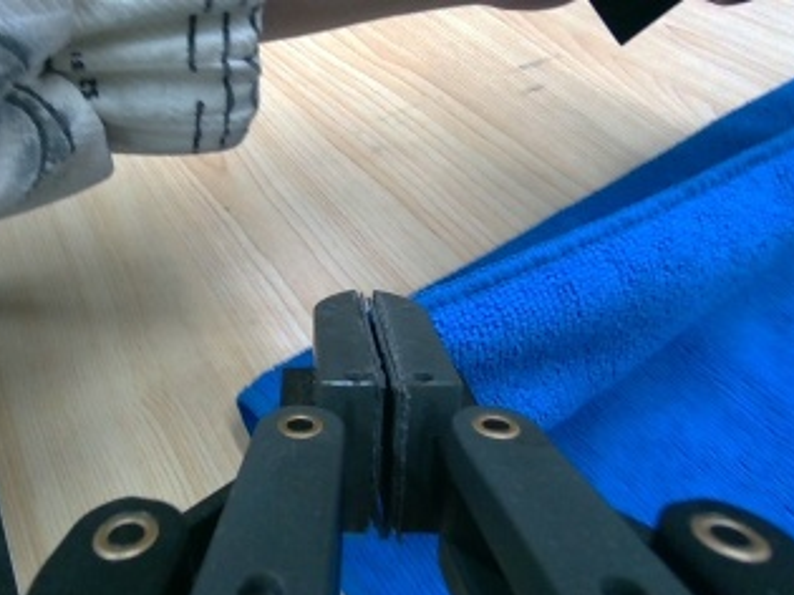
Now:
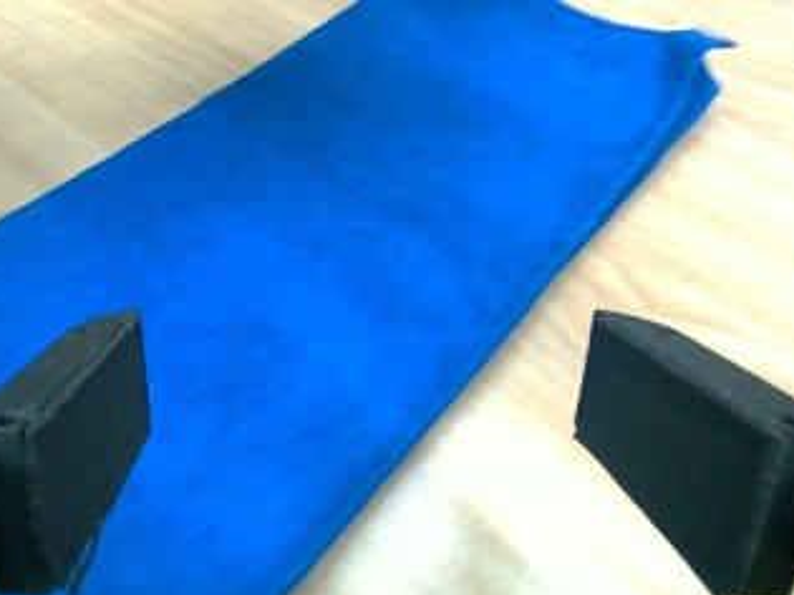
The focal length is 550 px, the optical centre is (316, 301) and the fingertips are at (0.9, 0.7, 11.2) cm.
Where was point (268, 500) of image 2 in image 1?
out of view
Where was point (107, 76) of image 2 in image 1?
[466, 193]
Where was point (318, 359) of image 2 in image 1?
out of view
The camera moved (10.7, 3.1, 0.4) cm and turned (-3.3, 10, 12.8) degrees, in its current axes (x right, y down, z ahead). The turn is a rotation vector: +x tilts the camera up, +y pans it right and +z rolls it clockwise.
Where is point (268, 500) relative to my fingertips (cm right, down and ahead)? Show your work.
In image 1: out of view, so can't triangulate
Depth by eye: about 13.7 cm
Right of the camera = (x - centre x) * depth / focal length = (268 - 316) * 13.7 / 550 = -1.2 cm
Down from the camera = (y - centre y) * depth / focal length = (500 - 301) * 13.7 / 550 = 5.0 cm
From the fingertips = (right, down, depth) - fingertips = (-1.2, 5.0, 13.7) - (0.9, 0.7, 11.2) = (-2.1, 4.3, 2.5) cm
Between the fingers? no
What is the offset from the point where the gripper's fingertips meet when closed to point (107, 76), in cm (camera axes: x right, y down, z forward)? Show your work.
In image 1: (466, 193)
Lens distortion: small
Without the rotation = (466, 193) rotated by (3.3, -10, -12.8) degrees = (338, 144)
Disparity in x = 338 - 107 = 231 px
Pixels from centre = 338 - 316 = 22 px
Depth = (focal length * move right - pixels from centre * move ahead) / disparity = (550 * 10.7 - 22 * 0.4) / 231 = (5885 - 8.8) / 231 = 5876.2 / 231 = 25.4 cm
Right of the camera: about -9.8 cm
Down from the camera: about -10.5 cm
From the fingertips = (right, down, depth) - fingertips = (-9.8, -10.5, 25.4) - (0.9, 0.7, 11.2) = (-10.7, -11.2, 14.2) cm
Between the fingers? no
